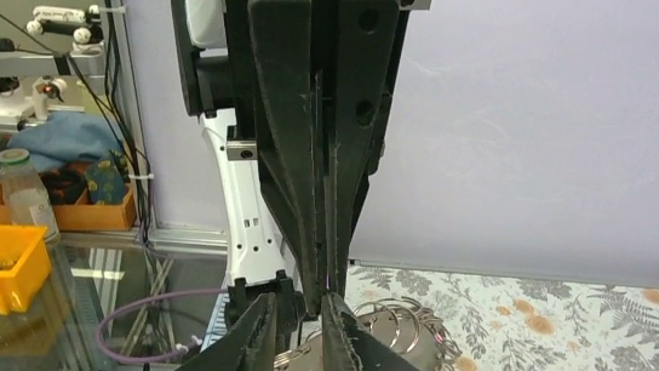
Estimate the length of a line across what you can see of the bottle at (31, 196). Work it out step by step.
Actual size ≈ 6.4 cm
Edges: (7, 206), (46, 190)
Size in pixels = sqrt((46 - 7)^2 + (206 - 190)^2) = 42 px
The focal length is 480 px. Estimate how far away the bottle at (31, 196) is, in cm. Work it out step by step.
Depth = focal length * actual size / size in pixels = 480 * 6.4 / 42 = 73.1 cm
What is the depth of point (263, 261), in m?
0.528
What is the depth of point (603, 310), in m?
0.744
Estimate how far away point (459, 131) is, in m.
0.742
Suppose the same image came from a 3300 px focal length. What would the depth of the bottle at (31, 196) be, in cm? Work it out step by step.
Depth = focal length * actual size / size in pixels = 3300 * 6.4 / 42 = 502.9 cm
